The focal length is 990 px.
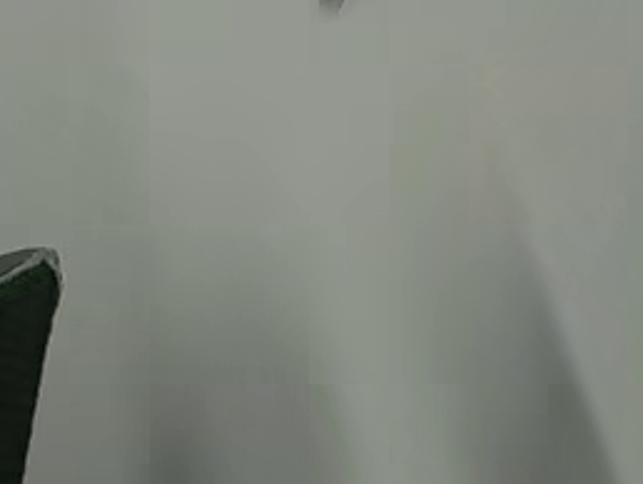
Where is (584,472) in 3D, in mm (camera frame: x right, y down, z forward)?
(33, 29, 124)

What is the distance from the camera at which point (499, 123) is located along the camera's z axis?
14.8 centimetres

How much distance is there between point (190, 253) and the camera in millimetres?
133

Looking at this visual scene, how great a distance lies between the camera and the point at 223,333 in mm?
128

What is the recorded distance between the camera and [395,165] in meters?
0.143

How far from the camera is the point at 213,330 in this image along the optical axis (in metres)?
0.128

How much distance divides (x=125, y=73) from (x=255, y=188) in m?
0.028

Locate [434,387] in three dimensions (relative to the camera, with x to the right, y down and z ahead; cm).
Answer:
(1.5, 1.9, 12.8)

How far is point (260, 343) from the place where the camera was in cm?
12.8

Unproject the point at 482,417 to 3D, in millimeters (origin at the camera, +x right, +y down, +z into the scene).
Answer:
(20, 22, 126)

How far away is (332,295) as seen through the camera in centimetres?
13.3

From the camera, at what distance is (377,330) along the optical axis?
13.1cm

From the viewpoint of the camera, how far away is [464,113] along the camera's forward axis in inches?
5.83
